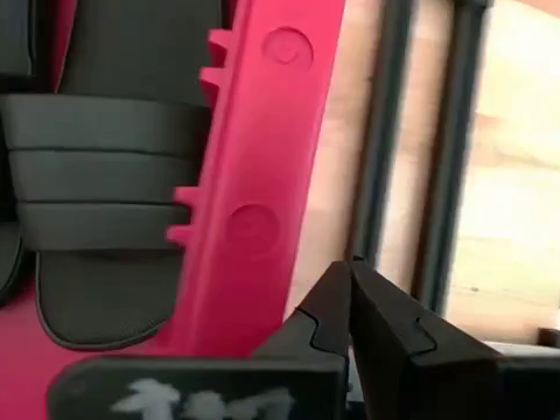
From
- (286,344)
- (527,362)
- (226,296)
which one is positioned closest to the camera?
(527,362)

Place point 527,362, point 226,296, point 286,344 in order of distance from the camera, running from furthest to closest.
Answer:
point 226,296 > point 286,344 > point 527,362

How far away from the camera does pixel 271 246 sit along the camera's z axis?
0.089 metres

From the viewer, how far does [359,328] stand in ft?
0.271

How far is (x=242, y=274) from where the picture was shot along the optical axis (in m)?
0.088

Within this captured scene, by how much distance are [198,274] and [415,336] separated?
4.8 centimetres

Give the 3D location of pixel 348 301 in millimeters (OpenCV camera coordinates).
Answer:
(14, 19, 77)

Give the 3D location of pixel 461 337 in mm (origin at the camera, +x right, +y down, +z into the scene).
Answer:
(30, 21, 60)

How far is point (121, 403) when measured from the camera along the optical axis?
0.120 ft

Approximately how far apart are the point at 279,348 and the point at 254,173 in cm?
4.3

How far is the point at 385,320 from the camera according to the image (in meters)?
0.067

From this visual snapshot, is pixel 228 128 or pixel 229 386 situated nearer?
pixel 229 386

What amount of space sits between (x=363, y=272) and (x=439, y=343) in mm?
35

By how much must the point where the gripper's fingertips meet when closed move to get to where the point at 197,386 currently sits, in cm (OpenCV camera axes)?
(-2.7, -0.3, -7.3)

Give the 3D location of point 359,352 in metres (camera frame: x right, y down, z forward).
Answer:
(0.018, 0.032, 0.084)

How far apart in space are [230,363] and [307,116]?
0.224 feet

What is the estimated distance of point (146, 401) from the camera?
36 millimetres

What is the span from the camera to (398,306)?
73 mm

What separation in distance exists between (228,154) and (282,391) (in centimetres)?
6.2

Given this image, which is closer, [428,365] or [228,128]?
[428,365]

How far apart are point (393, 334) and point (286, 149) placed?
0.158ft

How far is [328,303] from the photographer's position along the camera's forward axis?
7.5 cm

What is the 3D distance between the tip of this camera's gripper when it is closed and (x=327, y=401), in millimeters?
74

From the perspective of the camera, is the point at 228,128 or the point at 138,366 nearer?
the point at 138,366

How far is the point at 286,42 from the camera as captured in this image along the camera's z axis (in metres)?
0.091
